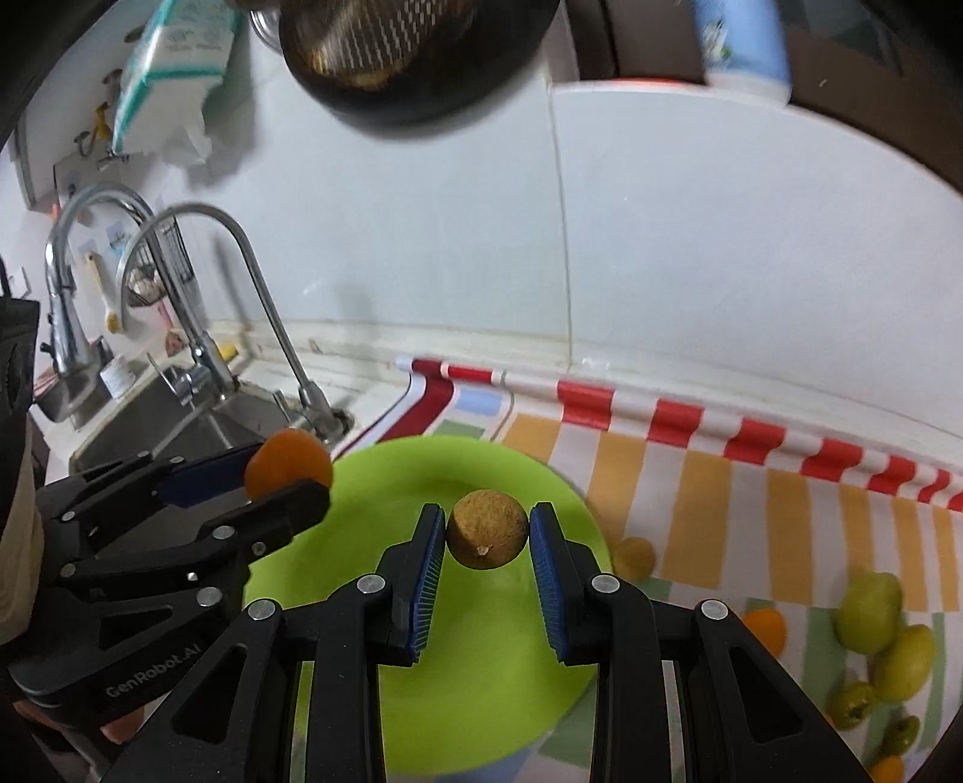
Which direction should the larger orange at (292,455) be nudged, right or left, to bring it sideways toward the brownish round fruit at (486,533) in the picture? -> right
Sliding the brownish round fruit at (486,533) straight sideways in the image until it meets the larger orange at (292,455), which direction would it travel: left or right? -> left
